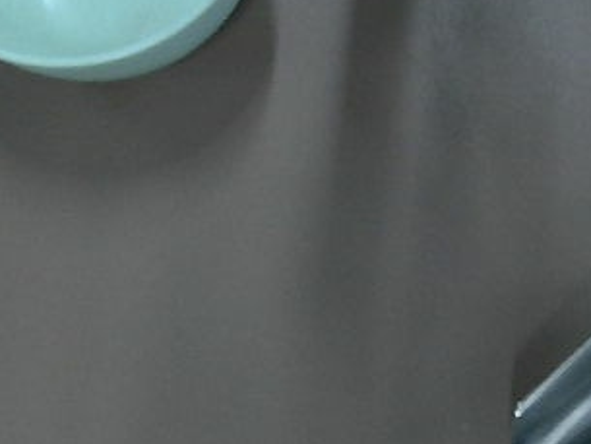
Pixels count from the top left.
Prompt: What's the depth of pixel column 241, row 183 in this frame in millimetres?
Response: 364

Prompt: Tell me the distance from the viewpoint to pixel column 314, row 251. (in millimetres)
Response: 352

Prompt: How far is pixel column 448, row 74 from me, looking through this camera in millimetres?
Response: 360

